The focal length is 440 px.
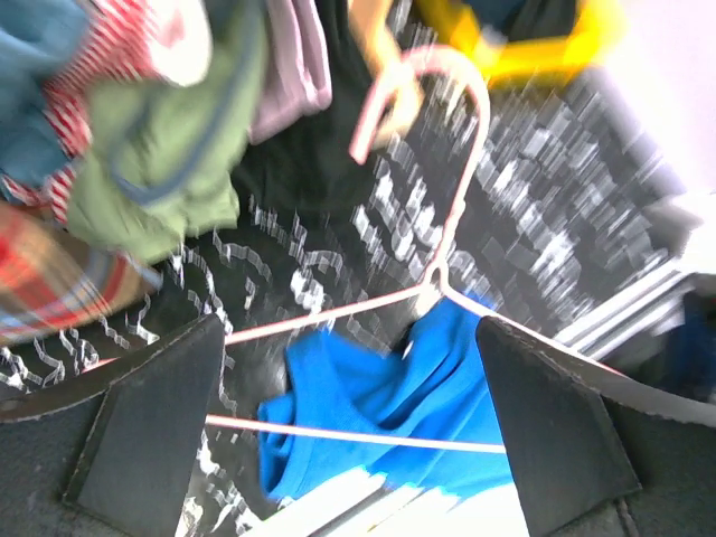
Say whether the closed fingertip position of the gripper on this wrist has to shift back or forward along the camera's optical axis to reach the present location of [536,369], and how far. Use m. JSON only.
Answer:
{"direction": "back", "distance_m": 0.044}

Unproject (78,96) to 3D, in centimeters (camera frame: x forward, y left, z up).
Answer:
(32.7, 21.3, 13.3)

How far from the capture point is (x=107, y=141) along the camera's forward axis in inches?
12.61

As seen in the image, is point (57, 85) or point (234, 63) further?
point (57, 85)

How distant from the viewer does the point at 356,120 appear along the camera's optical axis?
14.00 inches

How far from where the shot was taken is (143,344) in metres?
0.422

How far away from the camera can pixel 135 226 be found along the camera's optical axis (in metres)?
0.381

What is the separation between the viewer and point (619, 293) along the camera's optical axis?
1.921 ft

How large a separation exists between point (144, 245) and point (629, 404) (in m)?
0.409

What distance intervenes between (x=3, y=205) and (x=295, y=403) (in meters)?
0.270

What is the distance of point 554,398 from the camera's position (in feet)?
0.313

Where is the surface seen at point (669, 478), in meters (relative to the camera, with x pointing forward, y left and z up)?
(0.061, -0.044, -0.029)

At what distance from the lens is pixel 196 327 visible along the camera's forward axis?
129 millimetres

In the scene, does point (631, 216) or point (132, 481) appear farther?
point (631, 216)

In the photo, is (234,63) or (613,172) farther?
(613,172)

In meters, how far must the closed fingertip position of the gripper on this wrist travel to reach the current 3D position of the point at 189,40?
0.196

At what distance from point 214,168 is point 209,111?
0.170 feet

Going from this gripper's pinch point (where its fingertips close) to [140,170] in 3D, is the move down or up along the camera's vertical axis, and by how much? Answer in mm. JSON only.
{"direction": "up", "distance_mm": 88}

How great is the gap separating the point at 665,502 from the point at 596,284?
22.99 inches

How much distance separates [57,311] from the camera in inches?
12.08

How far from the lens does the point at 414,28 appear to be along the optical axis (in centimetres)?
62.6

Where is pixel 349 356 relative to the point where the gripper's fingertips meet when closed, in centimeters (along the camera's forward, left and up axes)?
(31.4, 0.9, -6.9)

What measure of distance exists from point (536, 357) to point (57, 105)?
389mm

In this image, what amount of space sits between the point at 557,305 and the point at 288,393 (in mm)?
358

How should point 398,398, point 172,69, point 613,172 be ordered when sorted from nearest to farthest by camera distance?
point 172,69 < point 398,398 < point 613,172

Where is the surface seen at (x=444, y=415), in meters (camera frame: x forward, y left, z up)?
(0.425, -0.083, -0.140)

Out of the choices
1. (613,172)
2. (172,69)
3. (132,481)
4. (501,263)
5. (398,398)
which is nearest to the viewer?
(132,481)
